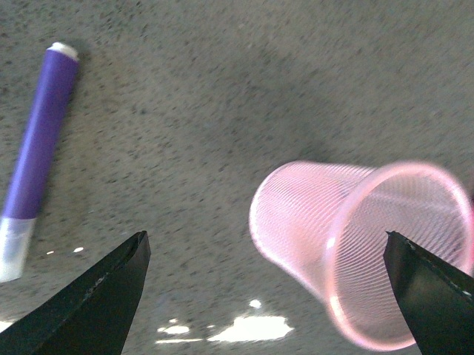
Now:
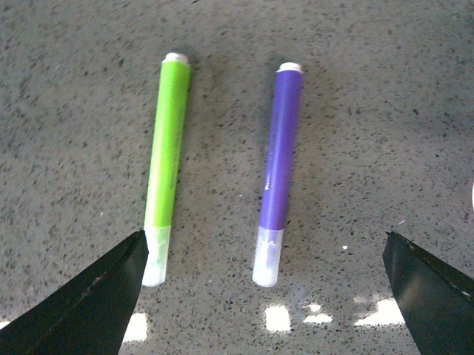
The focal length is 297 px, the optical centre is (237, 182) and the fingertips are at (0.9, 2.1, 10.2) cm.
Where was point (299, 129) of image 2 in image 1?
[72, 117]
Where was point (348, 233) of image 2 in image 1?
[118, 234]
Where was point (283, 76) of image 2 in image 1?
[48, 55]
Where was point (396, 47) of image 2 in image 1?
[191, 59]
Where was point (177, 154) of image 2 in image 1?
out of view
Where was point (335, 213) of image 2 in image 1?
[106, 211]
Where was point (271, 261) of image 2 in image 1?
[10, 254]
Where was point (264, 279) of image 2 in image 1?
out of view
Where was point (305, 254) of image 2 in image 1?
[65, 250]
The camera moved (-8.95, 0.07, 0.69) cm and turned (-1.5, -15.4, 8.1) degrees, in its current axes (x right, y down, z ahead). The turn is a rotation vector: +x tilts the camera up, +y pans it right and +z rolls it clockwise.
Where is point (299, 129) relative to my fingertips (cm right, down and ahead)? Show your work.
Match in image 1: (72, 117)
Lens distortion: small
Without the rotation = (72, 117) rotated by (1.5, 15.4, -8.1) degrees = (157, 132)
Disparity in x = 157 − 299 = -142 px
Pixels from centre = 157 − 237 = -80 px
Depth = (focal length × move right − pixels from centre × move ahead) / disparity = (297 × (-8.95) − (-80) × 0.69) / (-142) = (-2658.15 − (-55.2)) / (-142) = -2602.95 / (-142) = 18.3 cm
Right of the camera = (x − centre x) × depth / focal length = (299 − 237) × 18.3 / 297 = 3.8 cm
Down from the camera = (y − centre y) × depth / focal length = (129 − 182) × 18.3 / 297 = -3.3 cm
From the fingertips = (right, down, depth) − fingertips = (3.8, -3.3, 18.3) − (0.9, 2.1, 10.2) = (2.9, -5.4, 8.1) cm
Between the fingers? no
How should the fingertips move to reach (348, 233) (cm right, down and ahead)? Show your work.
Match in image 1: (118, 234)
Lens distortion: small
Without the rotation = (118, 234) rotated by (1.5, 15.4, -8.1) degrees = (211, 233)
Disparity in x = 211 − 348 = -137 px
Pixels from centre = 211 − 237 = -26 px
Depth = (focal length × move right − pixels from centre × move ahead) / disparity = (297 × (-8.95) − (-26) × 0.69) / (-137) = (-2658.15 − (-17.94)) / (-137) = -2640.21 / (-137) = 19.3 cm
Right of the camera = (x − centre x) × depth / focal length = (348 − 237) × 19.3 / 297 = 7.2 cm
Down from the camera = (y − centre y) × depth / focal length = (233 − 182) × 19.3 / 297 = 3.3 cm
From the fingertips = (right, down, depth) − fingertips = (7.2, 3.3, 19.3) − (0.9, 2.1, 10.2) = (6.3, 1.2, 9.1) cm
Between the fingers? no
